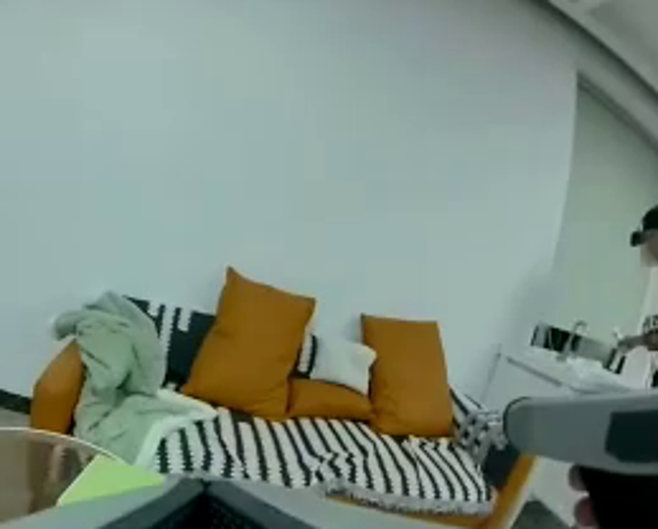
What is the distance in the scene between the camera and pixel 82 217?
132.5 centimetres

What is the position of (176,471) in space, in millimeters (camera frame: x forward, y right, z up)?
(871, -375, -553)

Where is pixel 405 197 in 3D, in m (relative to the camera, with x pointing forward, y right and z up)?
(1.820, 0.352, 0.306)

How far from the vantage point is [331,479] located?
1067mm

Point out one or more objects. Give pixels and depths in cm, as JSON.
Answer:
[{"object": "book", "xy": [110, 479], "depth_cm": 58.6}]

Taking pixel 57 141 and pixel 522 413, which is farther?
pixel 57 141

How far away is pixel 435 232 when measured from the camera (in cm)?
189.2

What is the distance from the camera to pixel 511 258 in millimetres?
2079

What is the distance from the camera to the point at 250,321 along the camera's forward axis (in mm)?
1385

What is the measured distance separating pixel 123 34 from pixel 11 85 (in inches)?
20.80

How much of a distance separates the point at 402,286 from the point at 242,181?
0.870 meters

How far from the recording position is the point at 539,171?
211.4cm

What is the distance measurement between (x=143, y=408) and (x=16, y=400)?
87.6 cm

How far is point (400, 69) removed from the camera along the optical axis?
1.772 metres

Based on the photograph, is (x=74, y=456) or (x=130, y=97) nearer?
(x=74, y=456)

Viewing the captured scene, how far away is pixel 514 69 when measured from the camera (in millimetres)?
2014

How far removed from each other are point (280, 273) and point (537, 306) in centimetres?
149.8

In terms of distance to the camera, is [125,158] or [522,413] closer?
[522,413]
